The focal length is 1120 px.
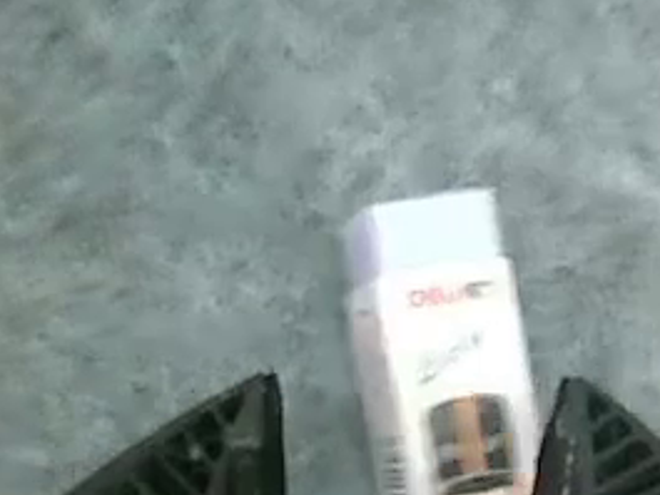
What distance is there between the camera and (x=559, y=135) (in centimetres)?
15.8

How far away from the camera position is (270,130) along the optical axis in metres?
0.15

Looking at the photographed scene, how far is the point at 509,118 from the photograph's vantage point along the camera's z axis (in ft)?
0.52

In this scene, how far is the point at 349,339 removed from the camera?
146mm

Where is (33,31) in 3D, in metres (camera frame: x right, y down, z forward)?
(-0.039, -0.029, 0.151)

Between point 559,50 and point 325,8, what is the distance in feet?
0.11

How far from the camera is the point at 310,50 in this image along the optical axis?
156 millimetres

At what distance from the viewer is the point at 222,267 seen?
0.15 meters

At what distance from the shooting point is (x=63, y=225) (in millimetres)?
146

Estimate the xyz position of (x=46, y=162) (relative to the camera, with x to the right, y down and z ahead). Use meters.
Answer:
(-0.037, -0.011, 0.147)

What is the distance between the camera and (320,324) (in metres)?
0.15

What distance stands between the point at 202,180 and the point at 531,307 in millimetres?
47

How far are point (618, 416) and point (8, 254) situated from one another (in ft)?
0.26

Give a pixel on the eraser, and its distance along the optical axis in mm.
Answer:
(449,456), 131 mm
